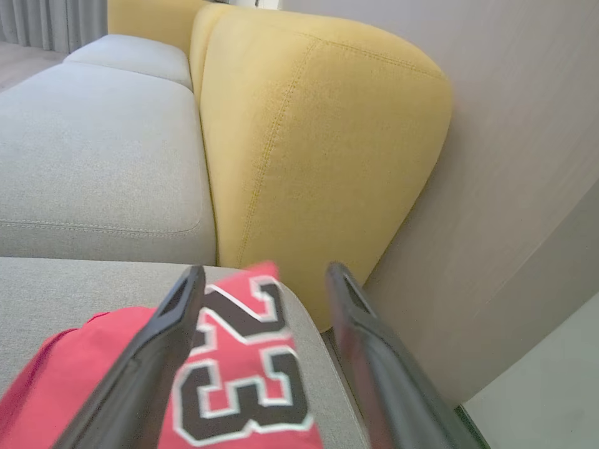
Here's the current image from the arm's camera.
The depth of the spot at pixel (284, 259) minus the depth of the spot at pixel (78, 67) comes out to -540 mm.
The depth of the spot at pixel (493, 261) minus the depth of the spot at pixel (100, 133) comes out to -193 mm.
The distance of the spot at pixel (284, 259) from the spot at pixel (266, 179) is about 146 mm.
